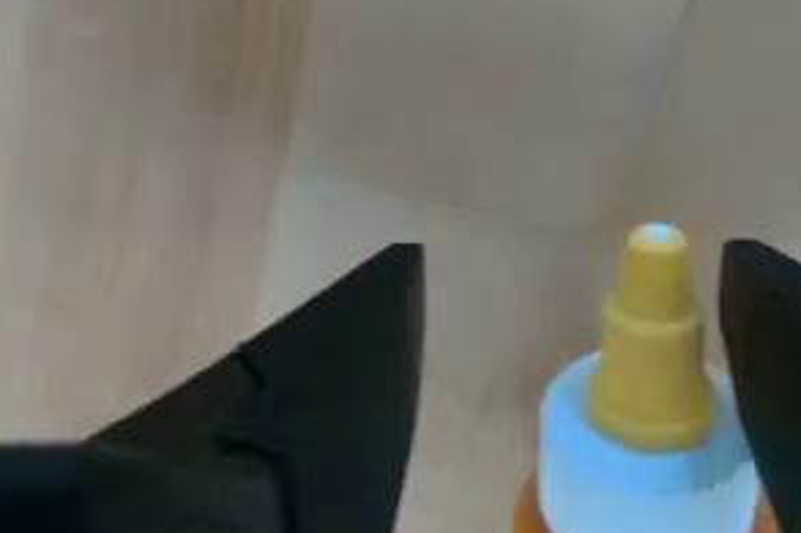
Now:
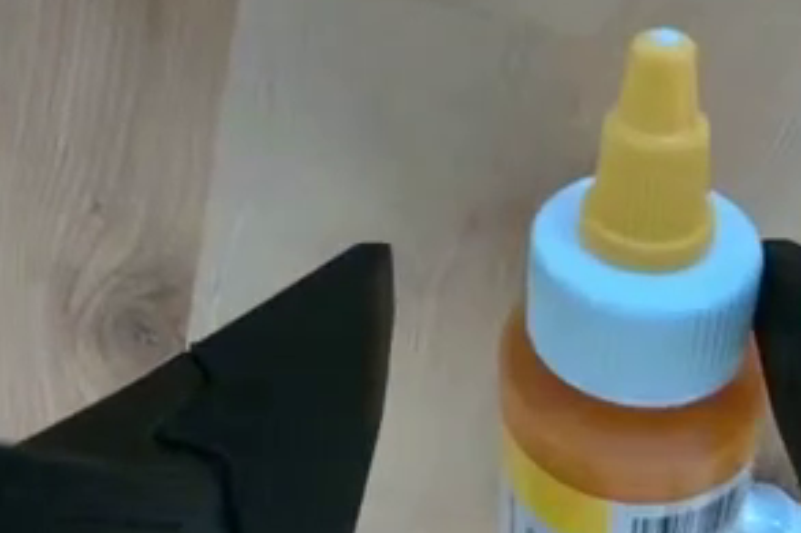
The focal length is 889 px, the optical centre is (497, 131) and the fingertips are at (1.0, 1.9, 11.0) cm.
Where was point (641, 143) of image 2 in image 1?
[637, 329]
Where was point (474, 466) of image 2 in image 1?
out of view
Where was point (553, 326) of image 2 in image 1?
[562, 501]
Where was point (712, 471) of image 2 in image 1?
out of view
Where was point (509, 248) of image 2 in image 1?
[521, 421]
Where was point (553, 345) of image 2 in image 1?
[561, 521]
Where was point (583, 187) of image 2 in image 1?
[590, 363]
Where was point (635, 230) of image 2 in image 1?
[636, 411]
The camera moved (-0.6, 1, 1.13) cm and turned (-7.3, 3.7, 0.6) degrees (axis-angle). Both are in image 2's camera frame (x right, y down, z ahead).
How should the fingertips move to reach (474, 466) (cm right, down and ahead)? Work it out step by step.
Same point in image 1: out of view, so can't triangulate
Depth by eye ≈ 15.4 cm
Right of the camera = (x - centre x) × depth / focal length = (474 - 497) × 15.4 / 889 = -0.4 cm
Down from the camera = (y - centre y) × depth / focal length = (466 - 131) × 15.4 / 889 = 5.8 cm
Offset = (right, down, depth) - fingertips = (-0.4, 5.8, 15.4) - (1.0, 1.9, 11.0) = (-1.4, 3.9, 4.4) cm
Would closing now pinch that exact spot? no
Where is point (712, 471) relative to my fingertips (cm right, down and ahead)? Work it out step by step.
Same point in image 1: out of view, so can't triangulate
Depth by eye ≈ 10.0 cm
Right of the camera = (x - centre x) × depth / focal length = (712 - 497) × 10.0 / 889 = 2.4 cm
Down from the camera = (y - centre y) × depth / focal length = (471 - 131) × 10.0 / 889 = 3.8 cm
Offset = (right, down, depth) - fingertips = (2.4, 3.8, 10.0) - (1.0, 1.9, 11.0) = (1.4, 1.9, -1.0) cm
Would closing now pinch that exact spot? maybe
